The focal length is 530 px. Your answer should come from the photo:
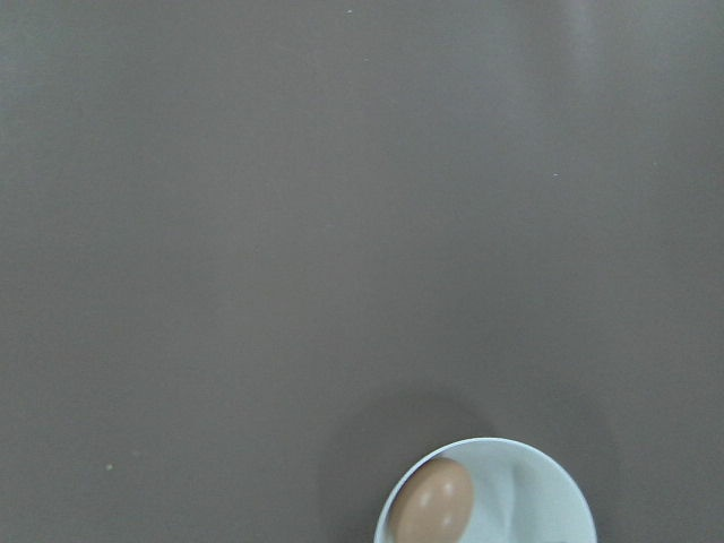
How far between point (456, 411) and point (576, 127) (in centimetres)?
20.8

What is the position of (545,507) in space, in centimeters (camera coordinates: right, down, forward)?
(10.4, 13.2, 29.9)

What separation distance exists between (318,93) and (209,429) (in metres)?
0.226

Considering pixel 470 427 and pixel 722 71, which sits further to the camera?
pixel 722 71

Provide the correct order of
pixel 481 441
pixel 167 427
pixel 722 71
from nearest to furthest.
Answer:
pixel 481 441 → pixel 167 427 → pixel 722 71

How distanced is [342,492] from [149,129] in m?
0.260

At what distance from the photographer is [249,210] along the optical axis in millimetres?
338

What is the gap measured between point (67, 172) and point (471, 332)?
0.907 ft

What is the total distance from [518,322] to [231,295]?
7.27 inches

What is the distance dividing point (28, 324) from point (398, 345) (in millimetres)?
228

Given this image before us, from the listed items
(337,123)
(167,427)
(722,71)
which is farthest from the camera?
(722,71)

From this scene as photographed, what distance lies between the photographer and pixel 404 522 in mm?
291

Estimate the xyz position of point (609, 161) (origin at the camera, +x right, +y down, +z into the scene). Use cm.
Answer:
(16.8, -7.7, 35.8)

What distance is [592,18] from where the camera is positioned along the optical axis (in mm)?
371

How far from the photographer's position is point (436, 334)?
1.104 ft

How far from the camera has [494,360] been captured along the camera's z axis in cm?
33.7

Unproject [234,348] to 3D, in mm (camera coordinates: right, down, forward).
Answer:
(-79, 46, 327)

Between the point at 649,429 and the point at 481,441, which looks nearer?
the point at 481,441

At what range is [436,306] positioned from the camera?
1.111 ft

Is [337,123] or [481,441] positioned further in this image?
[337,123]

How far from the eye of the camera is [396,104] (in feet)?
1.160

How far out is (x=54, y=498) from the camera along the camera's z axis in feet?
1.014

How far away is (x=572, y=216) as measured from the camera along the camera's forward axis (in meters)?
0.352
